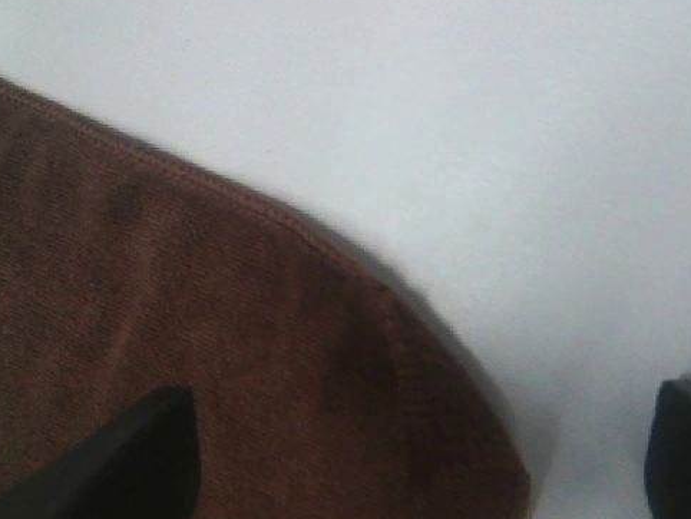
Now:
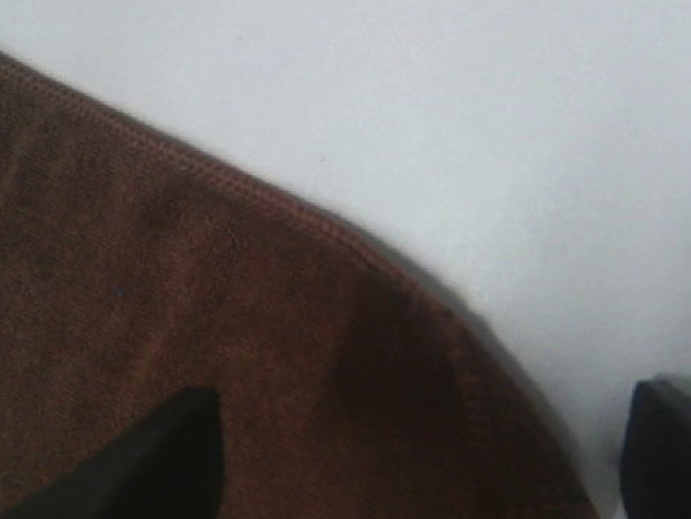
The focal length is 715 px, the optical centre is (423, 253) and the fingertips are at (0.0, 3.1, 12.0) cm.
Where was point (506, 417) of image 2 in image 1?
[436, 382]
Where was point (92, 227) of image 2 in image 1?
[65, 225]
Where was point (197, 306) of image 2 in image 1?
[160, 294]
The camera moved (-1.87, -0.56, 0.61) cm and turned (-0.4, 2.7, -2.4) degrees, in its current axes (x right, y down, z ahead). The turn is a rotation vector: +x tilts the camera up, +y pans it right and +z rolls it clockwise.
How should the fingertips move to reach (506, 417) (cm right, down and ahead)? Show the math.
Same point in image 1: (436, 382)
Lens distortion: small
Without the rotation = (436, 382) rotated by (0.4, -2.7, 2.4) degrees = (397, 377)
Disparity in x = 397 - 506 = -109 px
Pixels from centre = 397 - 423 = -26 px
Depth = (focal length * move right - pixels from centre * move ahead) / disparity = (715 * (-1.87) - (-26) * 0.61) / (-109) = (-1337.05 - (-15.86)) / (-109) = -1321.19 / (-109) = 12.1 cm
Right of the camera = (x - centre x) * depth / focal length = (506 - 423) * 12.1 / 715 = 1.4 cm
Down from the camera = (y - centre y) * depth / focal length = (417 - 253) * 12.1 / 715 = 2.8 cm
From the fingertips = (right, down, depth) - fingertips = (1.4, 2.8, 12.1) - (0.0, 3.1, 12.0) = (1.4, -0.3, 0.1) cm
Between the fingers? yes
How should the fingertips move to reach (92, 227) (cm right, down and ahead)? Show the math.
Same point in image 1: (65, 225)
Lens distortion: small
Without the rotation = (65, 225) rotated by (0.4, -2.7, 2.4) degrees = (23, 203)
Disparity in x = 23 - 92 = -69 px
Pixels from centre = 23 - 423 = -400 px
Depth = (focal length * move right - pixels from centre * move ahead) / disparity = (715 * (-1.87) - (-400) * 0.61) / (-69) = (-1337.05 - (-244)) / (-69) = -1093.05 / (-69) = 15.8 cm
Right of the camera = (x - centre x) * depth / focal length = (92 - 423) * 15.8 / 715 = -7.3 cm
Down from the camera = (y - centre y) * depth / focal length = (227 - 253) * 15.8 / 715 = -0.6 cm
From the fingertips = (right, down, depth) - fingertips = (-7.3, -0.6, 15.8) - (0.0, 3.1, 12.0) = (-7.3, -3.7, 3.8) cm
Between the fingers? no
